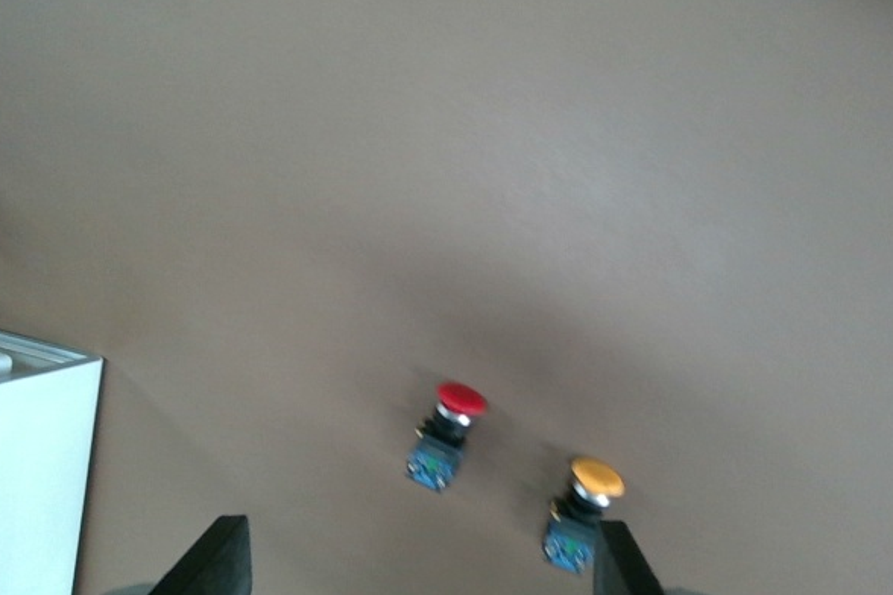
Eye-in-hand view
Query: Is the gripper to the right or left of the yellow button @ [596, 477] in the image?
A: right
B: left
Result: B
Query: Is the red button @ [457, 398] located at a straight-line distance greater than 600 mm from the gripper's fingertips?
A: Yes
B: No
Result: B
